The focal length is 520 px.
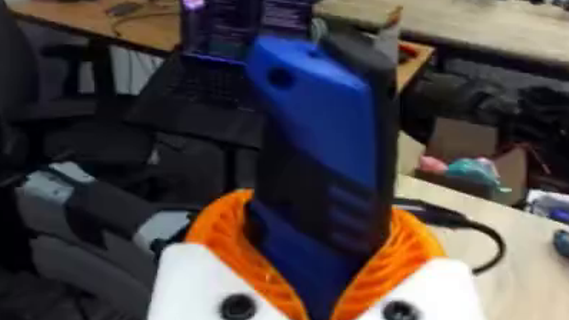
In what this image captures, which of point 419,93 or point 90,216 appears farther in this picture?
point 419,93

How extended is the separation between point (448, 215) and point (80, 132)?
1.663m

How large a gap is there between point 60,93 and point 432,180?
1.729 metres

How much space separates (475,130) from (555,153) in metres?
1.640

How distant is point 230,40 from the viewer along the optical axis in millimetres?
1192

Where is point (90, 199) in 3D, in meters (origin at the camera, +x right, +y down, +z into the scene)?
(-0.178, 0.036, 0.491)

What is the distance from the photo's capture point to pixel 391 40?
1.557 meters

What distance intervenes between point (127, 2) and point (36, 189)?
1.790 metres

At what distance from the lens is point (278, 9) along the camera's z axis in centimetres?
113.2

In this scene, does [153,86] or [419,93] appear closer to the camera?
[153,86]

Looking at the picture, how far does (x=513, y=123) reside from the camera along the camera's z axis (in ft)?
8.912

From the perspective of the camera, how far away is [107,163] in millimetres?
1655

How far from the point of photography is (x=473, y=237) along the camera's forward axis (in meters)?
0.797

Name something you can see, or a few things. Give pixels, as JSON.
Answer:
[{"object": "blue screwdriver", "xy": [322, 179]}]

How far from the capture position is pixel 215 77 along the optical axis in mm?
1186

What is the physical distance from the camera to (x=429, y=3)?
256.6cm

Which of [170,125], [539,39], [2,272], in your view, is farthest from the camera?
[539,39]

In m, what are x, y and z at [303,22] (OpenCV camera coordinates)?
(0.042, -0.297, 1.125)
